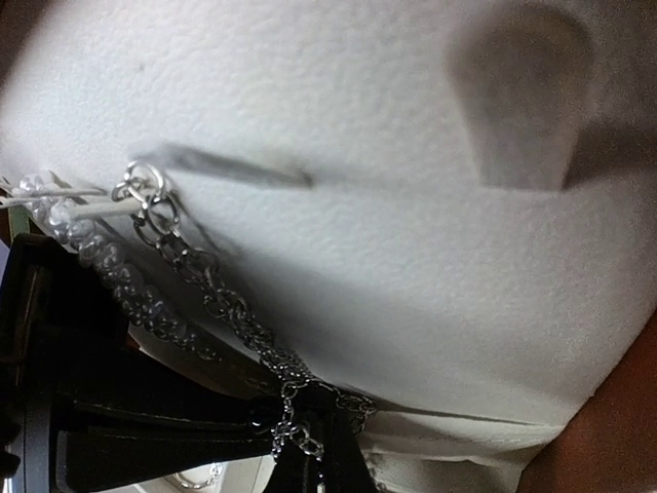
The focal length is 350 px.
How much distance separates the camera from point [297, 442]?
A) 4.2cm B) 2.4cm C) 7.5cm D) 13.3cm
C
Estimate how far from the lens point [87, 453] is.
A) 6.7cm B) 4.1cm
A
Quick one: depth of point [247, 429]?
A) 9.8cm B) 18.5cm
A
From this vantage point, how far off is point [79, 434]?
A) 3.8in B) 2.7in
B
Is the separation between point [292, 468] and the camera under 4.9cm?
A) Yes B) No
B
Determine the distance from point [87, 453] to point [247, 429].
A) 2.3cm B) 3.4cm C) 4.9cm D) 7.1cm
C
